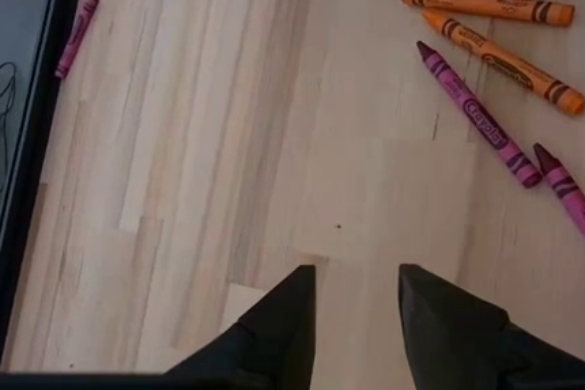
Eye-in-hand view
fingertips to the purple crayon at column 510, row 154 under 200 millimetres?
Yes.

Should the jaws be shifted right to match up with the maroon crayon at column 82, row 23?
No.

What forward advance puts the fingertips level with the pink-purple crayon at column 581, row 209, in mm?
68 millimetres.

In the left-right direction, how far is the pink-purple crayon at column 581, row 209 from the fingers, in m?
Right: 0.091 metres.

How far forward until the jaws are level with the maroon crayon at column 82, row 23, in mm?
336 millimetres.

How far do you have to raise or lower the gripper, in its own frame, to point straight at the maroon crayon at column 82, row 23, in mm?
Up: 81 millimetres.

